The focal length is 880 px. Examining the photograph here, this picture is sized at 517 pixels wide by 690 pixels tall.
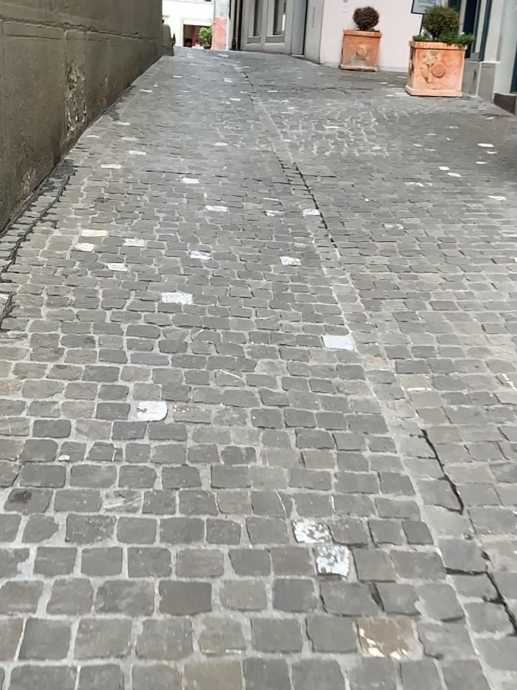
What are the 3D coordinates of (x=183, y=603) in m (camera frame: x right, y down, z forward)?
(-0.15, 0.52, 1.81)

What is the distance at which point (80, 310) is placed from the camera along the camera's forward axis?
121 inches

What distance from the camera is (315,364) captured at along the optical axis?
2900 millimetres

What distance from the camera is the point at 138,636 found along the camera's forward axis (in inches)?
67.9

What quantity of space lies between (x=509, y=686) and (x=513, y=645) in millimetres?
117

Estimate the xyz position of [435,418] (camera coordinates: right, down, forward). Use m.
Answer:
(0.53, 0.22, 2.63)

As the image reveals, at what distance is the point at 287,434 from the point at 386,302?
1.14 meters

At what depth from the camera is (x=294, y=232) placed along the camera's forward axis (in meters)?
4.22

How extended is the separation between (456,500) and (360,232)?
227 cm

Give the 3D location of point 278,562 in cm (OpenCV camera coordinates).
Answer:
(5, 48, 196)

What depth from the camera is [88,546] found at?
76.6 inches

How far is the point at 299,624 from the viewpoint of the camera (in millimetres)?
1792

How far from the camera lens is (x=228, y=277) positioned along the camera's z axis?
11.7ft

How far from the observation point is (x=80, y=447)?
230cm

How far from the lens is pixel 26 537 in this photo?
195 cm
